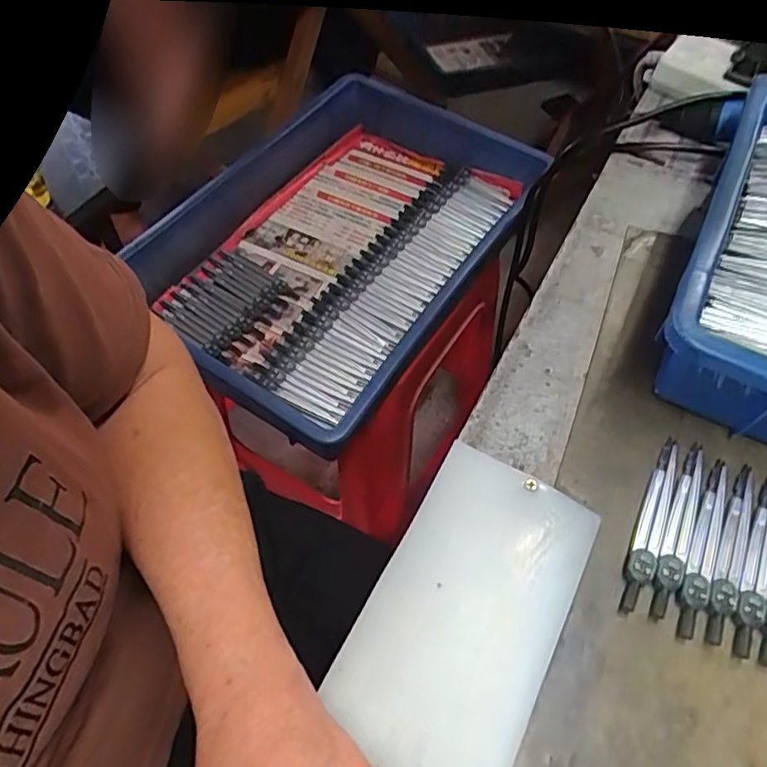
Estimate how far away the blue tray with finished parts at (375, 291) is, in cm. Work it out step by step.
Endpoints: (442, 109), (220, 392)
Physical size ≈ 37.4 cm
Apparent size = √((442 - 220)² + (392 - 109)²) = 360 px
Focal length ≈ 610 px
Depth = focal length · physical size / apparent size = 610 · 37.4 / 360 = 63.4 cm
